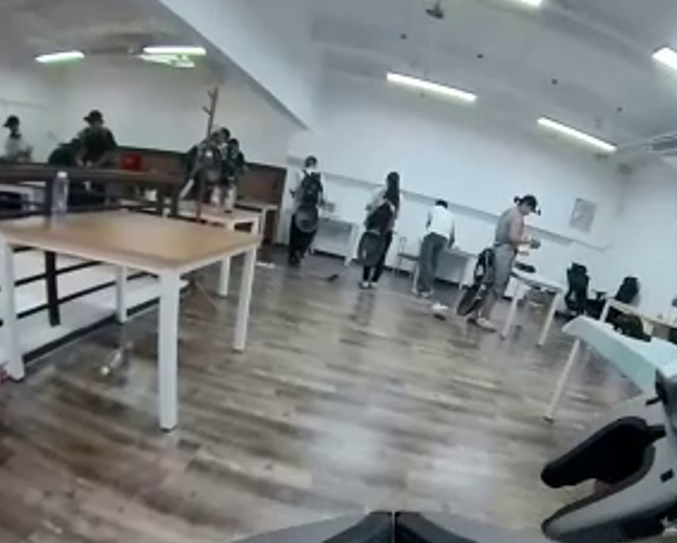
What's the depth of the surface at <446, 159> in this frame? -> 5663 millimetres
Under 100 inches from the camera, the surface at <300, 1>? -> nope
